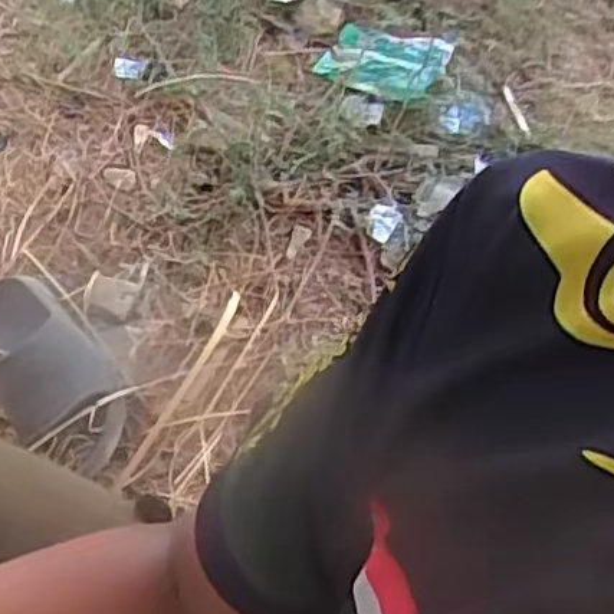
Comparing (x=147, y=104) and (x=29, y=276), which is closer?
(x=29, y=276)

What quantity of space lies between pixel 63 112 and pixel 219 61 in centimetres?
23.0

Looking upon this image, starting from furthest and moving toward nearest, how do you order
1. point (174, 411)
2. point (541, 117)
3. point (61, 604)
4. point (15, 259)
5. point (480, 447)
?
point (541, 117) > point (15, 259) > point (174, 411) > point (61, 604) > point (480, 447)

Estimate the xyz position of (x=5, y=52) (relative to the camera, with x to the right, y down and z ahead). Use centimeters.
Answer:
(-45.4, -38.3, 127.6)

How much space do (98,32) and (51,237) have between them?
1.249ft

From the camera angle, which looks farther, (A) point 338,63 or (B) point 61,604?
(A) point 338,63

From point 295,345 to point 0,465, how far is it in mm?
508

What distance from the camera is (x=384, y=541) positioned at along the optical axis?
0.893 ft

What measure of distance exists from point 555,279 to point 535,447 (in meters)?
0.048

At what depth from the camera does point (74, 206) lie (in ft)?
3.664

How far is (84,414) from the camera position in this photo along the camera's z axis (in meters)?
0.885

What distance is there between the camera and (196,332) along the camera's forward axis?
1.008 metres

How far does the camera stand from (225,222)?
3.537 feet

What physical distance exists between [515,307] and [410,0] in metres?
1.133

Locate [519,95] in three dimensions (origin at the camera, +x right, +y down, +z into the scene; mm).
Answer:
(286, -285, 1197)

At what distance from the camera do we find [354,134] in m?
1.133

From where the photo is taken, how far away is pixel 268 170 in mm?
1105

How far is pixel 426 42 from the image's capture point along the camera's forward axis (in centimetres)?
123.4

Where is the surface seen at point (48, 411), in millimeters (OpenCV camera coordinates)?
(-268, 109, 890)

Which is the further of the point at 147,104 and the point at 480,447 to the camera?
the point at 147,104

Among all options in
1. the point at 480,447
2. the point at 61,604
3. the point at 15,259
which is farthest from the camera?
the point at 15,259

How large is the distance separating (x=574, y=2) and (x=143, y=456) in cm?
91.0

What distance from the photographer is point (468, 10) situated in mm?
1286
